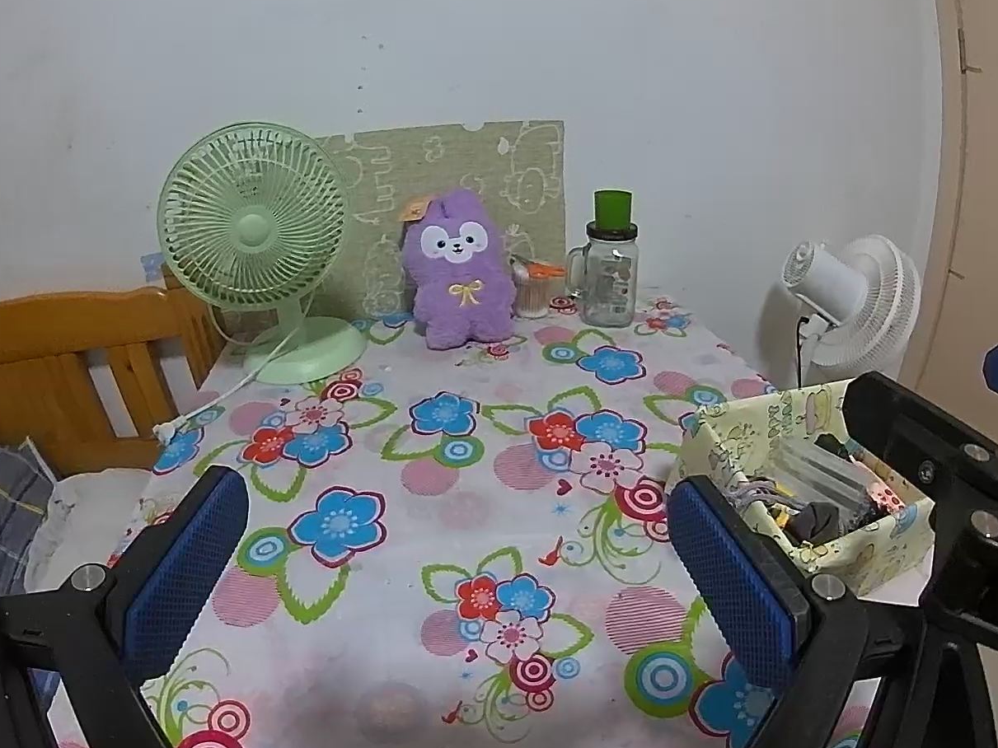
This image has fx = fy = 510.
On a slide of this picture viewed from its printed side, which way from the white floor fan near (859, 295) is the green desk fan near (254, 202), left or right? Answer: Left.
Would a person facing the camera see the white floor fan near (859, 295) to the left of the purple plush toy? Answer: Yes.
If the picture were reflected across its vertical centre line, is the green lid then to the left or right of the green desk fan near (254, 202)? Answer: Left.
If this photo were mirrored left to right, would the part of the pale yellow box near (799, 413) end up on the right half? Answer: No.
